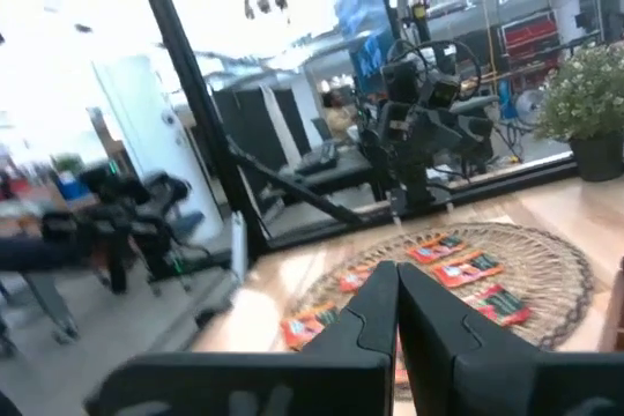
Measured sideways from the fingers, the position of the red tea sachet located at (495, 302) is 13.3 centimeters right.
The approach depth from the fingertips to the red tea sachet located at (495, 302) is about 24.3 centimeters.
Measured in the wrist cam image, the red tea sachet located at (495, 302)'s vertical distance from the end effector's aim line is 17.7 centimeters down.
